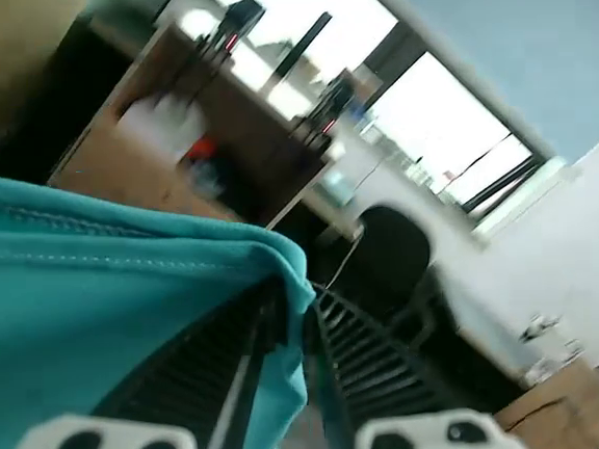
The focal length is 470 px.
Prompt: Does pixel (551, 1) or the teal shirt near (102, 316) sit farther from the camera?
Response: pixel (551, 1)

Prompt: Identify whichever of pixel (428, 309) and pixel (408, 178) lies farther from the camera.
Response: pixel (408, 178)

